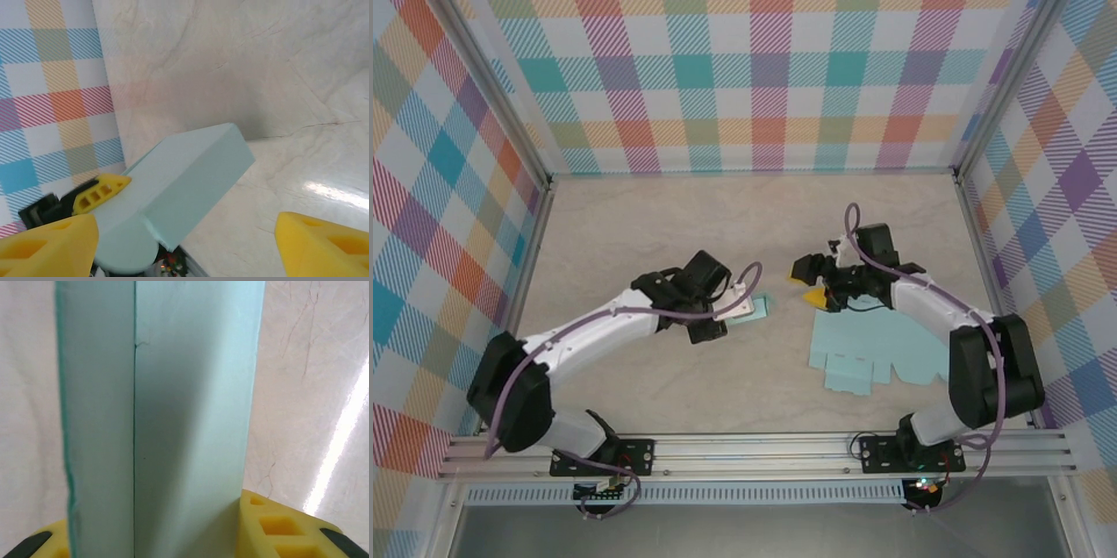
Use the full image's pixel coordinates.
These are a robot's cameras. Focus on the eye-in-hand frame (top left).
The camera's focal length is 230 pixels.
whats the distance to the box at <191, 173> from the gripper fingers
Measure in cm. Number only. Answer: 7.2
